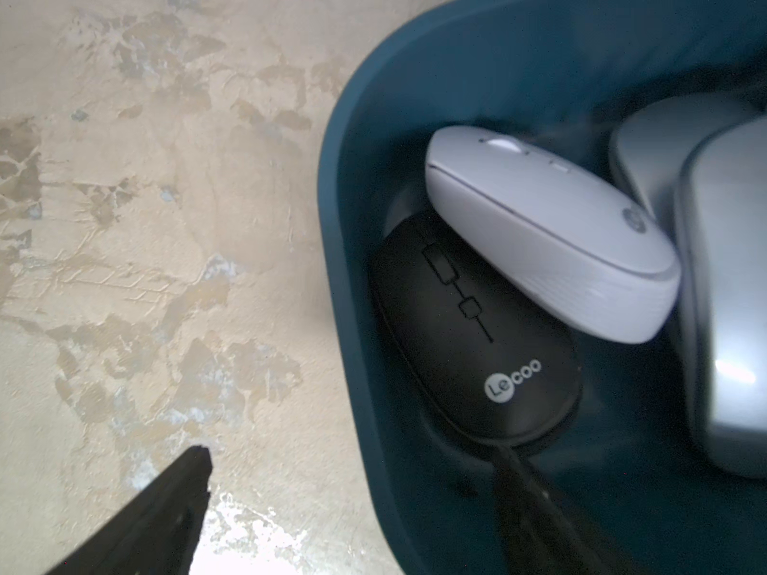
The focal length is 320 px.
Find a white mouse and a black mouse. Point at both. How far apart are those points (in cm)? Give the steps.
White mouse: at (552, 234), depth ≈ 9.7 cm
Black mouse: at (473, 338), depth ≈ 11.6 cm
Difference in the image plane ≈ 3.6 cm
Depth difference = 11.6 - 9.7 = 1.9 cm
Distance = sqrt(difference in the image plane^2 + depth difference^2) = sqrt(3.6^2 + 1.9^2) = 4.1 cm
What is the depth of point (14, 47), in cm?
18.8
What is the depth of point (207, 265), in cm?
16.4
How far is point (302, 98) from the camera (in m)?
0.17
